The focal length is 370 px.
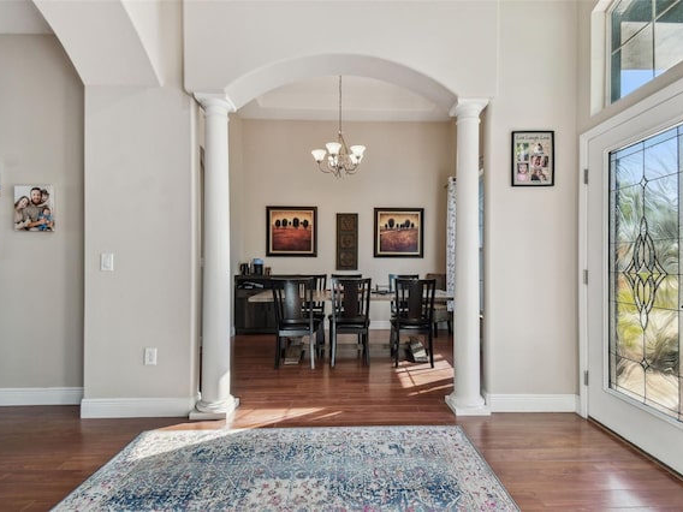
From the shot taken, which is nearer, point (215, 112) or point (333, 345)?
point (215, 112)

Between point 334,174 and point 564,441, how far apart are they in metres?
4.73

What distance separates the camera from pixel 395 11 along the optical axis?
8.94 feet

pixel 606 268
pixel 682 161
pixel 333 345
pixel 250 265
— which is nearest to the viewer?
pixel 682 161

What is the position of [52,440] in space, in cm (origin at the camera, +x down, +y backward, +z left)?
(122, -249, 191)

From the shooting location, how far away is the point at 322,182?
6159mm

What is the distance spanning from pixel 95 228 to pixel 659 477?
3.96 meters

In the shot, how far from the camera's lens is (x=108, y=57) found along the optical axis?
263 centimetres

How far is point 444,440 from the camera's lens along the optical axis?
2380 millimetres

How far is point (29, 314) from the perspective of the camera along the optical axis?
299 cm

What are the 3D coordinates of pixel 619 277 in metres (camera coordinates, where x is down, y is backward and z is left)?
(0.14, -2.43, -1.87)

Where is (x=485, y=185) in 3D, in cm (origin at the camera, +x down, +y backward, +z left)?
(-55, -287, -113)

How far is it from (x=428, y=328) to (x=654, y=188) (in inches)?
94.9

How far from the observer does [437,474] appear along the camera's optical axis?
2010mm

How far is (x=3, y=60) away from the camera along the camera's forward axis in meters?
2.98

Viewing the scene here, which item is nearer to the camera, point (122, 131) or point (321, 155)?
point (122, 131)

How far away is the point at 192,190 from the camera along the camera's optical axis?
2.84 meters

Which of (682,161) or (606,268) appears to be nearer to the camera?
(682,161)

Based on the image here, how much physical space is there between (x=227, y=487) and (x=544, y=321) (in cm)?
245

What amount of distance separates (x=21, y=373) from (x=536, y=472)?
380 cm

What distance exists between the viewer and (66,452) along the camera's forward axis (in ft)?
7.68

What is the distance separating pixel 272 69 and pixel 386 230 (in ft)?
12.2

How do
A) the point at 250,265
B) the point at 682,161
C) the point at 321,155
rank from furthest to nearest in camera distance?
the point at 250,265
the point at 321,155
the point at 682,161
